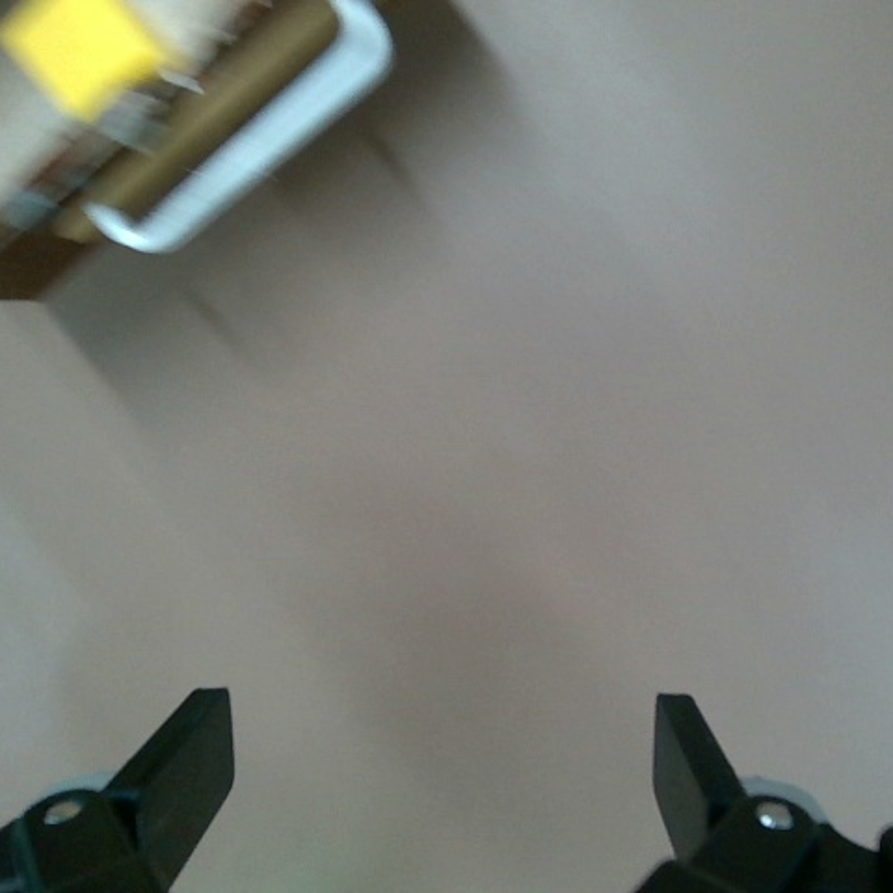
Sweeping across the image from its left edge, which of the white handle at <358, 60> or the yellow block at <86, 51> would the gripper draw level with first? the yellow block
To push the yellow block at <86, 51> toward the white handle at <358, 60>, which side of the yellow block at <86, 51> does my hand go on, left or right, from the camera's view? left
